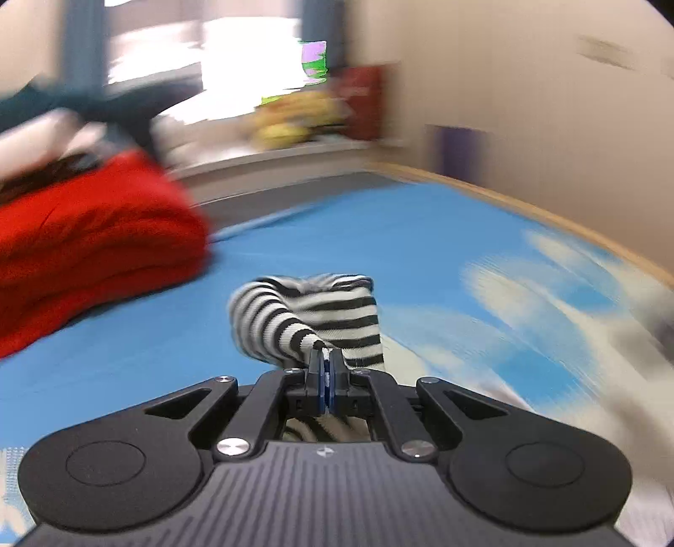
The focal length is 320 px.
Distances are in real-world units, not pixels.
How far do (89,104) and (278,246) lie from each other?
0.56 metres

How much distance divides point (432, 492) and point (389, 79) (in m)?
1.39

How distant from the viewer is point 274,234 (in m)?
0.71

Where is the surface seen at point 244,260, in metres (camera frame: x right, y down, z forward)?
(-0.168, -0.042, 0.617)

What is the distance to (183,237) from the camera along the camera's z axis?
50.7 centimetres

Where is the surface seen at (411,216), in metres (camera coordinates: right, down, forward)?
(0.217, -0.167, 0.779)

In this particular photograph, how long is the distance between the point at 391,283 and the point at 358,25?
4.673 ft

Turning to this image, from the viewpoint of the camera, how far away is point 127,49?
1138mm

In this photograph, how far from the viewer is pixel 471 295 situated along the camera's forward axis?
475mm

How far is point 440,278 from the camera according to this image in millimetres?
521

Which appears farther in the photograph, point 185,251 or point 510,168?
point 510,168

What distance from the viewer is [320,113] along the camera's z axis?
113.4 centimetres

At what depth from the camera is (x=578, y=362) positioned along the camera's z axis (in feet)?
1.05

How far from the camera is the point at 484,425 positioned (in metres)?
0.06

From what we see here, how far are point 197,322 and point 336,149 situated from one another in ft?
3.12

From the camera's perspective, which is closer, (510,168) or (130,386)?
(130,386)

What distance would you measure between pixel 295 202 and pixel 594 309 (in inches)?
31.62

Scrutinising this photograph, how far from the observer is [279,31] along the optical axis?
1.47m

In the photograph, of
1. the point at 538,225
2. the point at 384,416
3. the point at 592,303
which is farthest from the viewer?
the point at 538,225

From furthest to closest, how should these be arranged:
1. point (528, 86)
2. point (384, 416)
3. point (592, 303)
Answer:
point (528, 86) > point (592, 303) > point (384, 416)

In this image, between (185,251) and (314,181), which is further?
(314,181)

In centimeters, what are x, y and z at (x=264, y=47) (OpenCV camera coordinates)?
(-38.6, -142.7, 149.5)

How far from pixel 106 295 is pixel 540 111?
143.9 centimetres
